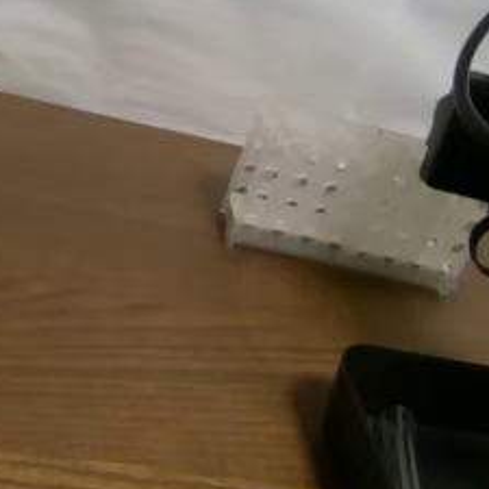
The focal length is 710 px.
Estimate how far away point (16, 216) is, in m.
0.468
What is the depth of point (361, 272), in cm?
53.0
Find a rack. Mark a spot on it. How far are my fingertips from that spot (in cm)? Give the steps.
Where the fingertips would meet: at (145, 468), depth ≈ 9.6 cm
Rack: at (335, 205), depth ≈ 50.4 cm
Forward = object depth - fingertip depth = 50.4 - 9.6 = 40.8 cm
Right of the fingertips ≈ 13.8 cm
Down from the fingertips ≈ -3.8 cm
Straight-line distance = √(forward² + right² + down²) = √(40.8² + 13.8² + (-3.8)²) = 43.2 cm
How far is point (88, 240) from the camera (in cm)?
46.8
